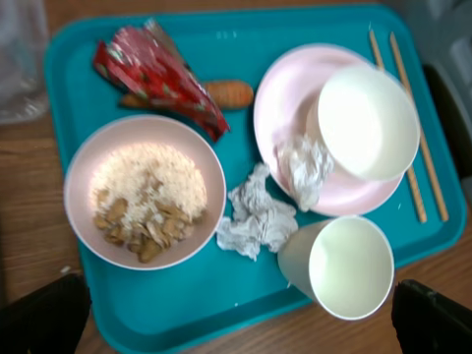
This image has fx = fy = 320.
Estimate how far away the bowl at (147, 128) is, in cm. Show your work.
True size ≈ 12.0 cm
Opposite edges: (64, 192), (225, 192)
Size in the image = 225 − 64 = 161 px
Depth = focal length × true size ÷ size in the image = 320 × 12.0 ÷ 161 = 23.9 cm
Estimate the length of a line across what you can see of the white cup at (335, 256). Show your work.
True size ≈ 8.2 cm
Opposite edges: (300, 229), (386, 295)
Size in the image = √((386 − 300)² + (295 − 229)²) = 108 px
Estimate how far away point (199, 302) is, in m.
0.287
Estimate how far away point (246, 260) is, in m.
0.306
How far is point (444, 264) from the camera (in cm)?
37.6
